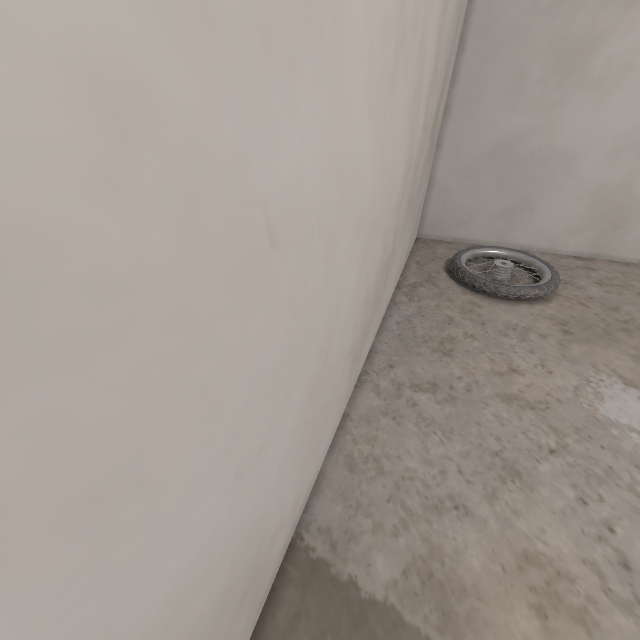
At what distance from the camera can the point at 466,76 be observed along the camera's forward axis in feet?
4.260

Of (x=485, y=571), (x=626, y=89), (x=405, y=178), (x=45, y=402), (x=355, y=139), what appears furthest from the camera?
(x=626, y=89)

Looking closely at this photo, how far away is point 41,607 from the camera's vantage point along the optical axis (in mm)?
128

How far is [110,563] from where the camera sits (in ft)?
0.523

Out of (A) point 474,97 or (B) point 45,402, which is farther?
(A) point 474,97

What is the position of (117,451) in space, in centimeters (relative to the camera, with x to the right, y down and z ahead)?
(-12.5, 8.1, 14.5)

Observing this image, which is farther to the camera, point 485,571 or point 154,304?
point 485,571

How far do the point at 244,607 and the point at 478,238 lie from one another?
2181 millimetres

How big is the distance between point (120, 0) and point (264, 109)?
0.318ft

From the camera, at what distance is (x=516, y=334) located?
1090 mm

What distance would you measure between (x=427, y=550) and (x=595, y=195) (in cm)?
201.7

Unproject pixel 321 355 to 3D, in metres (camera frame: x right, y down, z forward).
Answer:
(0.003, 0.069, 0.461)

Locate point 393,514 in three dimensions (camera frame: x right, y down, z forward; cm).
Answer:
(19.9, 52.7, 63.7)

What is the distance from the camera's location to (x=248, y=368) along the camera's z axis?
0.816ft

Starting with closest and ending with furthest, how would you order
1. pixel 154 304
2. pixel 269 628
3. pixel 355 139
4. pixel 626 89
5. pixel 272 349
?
1. pixel 154 304
2. pixel 272 349
3. pixel 355 139
4. pixel 269 628
5. pixel 626 89

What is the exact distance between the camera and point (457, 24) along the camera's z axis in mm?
1024

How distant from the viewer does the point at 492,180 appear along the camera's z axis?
1518 millimetres

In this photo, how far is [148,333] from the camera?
0.144 metres

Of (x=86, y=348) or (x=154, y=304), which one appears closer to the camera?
(x=86, y=348)

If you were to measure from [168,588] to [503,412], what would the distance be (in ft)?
3.262

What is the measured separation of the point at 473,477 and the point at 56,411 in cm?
91.5

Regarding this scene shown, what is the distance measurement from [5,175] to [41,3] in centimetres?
6.1

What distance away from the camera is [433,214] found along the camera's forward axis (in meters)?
1.781
